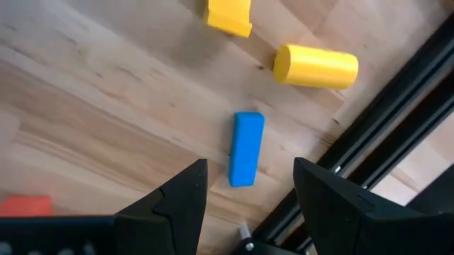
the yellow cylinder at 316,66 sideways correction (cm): right by 5.5
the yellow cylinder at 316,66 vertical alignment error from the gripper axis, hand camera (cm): up by 3.8
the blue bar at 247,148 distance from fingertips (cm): 10.6
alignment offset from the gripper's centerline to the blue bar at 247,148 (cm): right by 0.5 and down by 3.7
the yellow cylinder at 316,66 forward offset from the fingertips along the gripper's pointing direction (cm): 8.6
